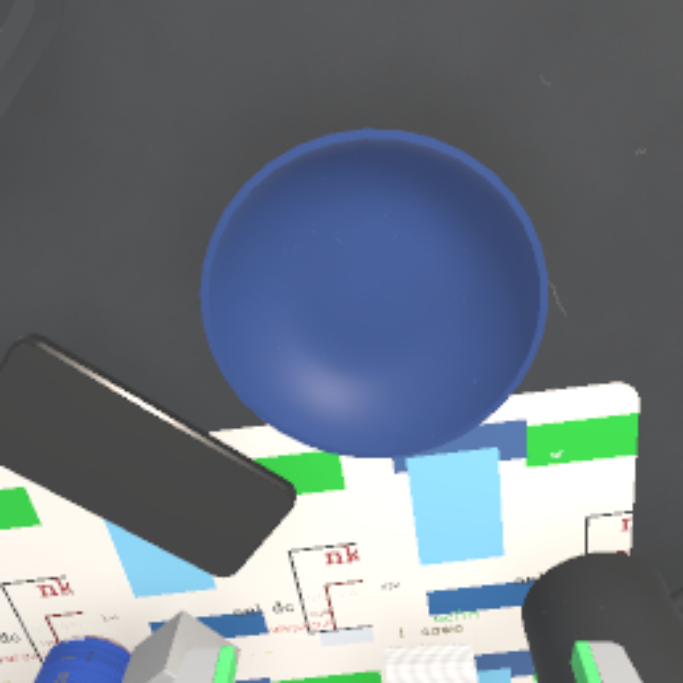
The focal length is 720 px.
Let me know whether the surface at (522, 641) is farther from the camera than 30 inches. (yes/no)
No
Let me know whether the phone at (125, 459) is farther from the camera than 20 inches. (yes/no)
No
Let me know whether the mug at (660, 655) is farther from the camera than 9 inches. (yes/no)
Yes
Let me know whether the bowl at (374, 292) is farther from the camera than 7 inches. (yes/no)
Yes
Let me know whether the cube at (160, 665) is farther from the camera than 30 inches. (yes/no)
No
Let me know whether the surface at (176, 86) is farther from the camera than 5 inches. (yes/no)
Yes
